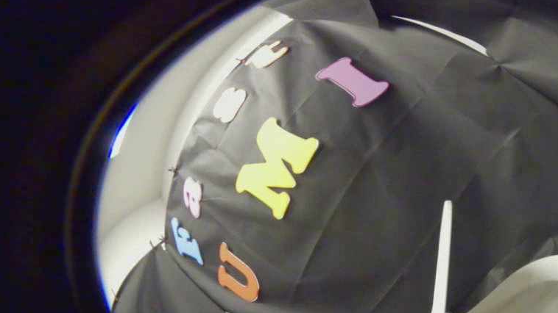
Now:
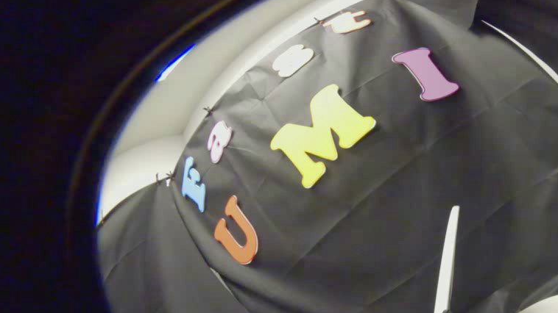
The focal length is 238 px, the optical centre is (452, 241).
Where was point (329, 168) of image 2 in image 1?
[292, 195]
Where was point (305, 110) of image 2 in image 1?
[254, 148]
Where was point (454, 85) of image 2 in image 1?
[383, 84]
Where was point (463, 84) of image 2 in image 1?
[392, 80]
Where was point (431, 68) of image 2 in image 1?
[356, 75]
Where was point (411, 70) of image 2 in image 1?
[337, 82]
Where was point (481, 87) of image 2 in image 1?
[410, 78]
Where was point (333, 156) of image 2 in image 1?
[292, 183]
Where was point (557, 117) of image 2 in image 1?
[491, 84]
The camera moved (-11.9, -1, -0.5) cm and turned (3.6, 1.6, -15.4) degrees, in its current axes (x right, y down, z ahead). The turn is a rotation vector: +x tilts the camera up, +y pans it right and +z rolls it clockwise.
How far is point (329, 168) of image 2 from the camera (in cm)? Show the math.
In image 1: (292, 195)
Lens distortion: too large to triangulate
Estimated depth ≈ 82.1 cm
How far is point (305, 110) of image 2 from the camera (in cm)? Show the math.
In image 1: (254, 148)
Lens distortion: too large to triangulate
Estimated depth ≈ 70.2 cm
